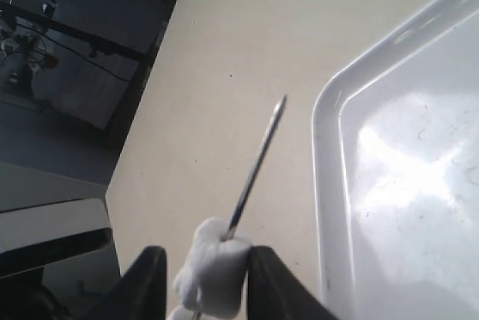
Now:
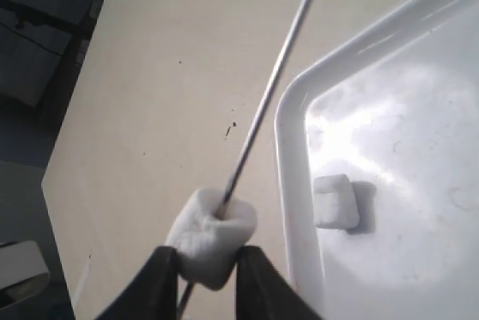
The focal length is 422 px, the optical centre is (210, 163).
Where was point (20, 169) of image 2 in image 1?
[87, 186]
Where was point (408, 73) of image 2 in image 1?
[432, 67]
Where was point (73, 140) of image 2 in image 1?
[134, 154]
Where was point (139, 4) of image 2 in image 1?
[197, 28]
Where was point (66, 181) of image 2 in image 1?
[126, 192]
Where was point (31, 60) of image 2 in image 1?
[101, 87]
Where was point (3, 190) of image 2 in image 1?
hidden
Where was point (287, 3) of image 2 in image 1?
[327, 14]
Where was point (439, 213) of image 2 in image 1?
[458, 192]
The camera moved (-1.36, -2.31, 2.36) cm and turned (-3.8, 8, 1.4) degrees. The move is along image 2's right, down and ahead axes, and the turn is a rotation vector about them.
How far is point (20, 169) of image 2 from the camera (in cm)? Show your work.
Match in image 1: (87, 186)
Lens distortion: small
With the camera's turn undone = (87, 186) rotated by (3.8, -8, -1.4) degrees = (20, 162)
Parallax in y = 162 - 169 = -7 px, too small to triangulate
Estimated depth ~ 143.4 cm
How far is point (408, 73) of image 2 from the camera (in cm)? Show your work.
Match in image 1: (432, 67)
Lens distortion: small
With the camera's turn undone = (432, 67) rotated by (3.8, -8, -1.4) degrees = (362, 39)
Parallax in x = 362 - 408 = -46 px
Pixels from centre = 362 - 210 = 152 px
Depth = (focal length * move right - pixels from centre * move ahead) / parallax = (422 * (-1.36) - 152 * 2.36) / (-46) = (-573.92 - 358.72) / (-46) = -932.64 / (-46) = 20.3 cm
